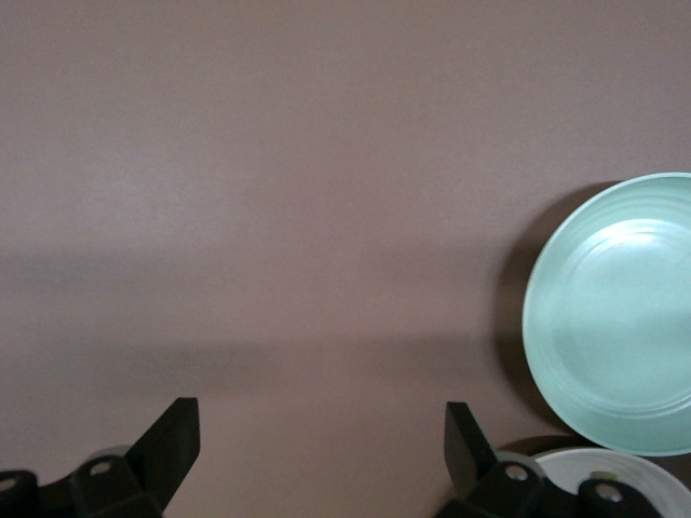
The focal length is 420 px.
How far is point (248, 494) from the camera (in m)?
0.316
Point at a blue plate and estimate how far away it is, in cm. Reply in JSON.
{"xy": [608, 307], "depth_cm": 30.3}
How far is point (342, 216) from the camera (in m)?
0.301
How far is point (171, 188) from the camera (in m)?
0.297
